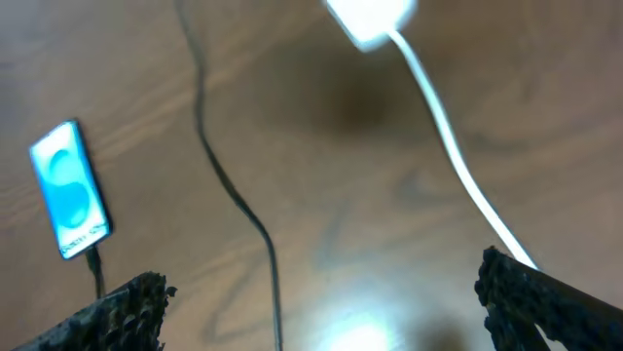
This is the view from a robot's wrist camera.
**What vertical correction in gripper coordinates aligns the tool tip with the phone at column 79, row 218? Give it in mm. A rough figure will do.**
down by 126

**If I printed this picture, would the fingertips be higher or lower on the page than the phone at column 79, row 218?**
lower

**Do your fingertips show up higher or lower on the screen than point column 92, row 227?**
lower

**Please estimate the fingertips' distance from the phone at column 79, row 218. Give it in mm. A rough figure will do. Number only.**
375

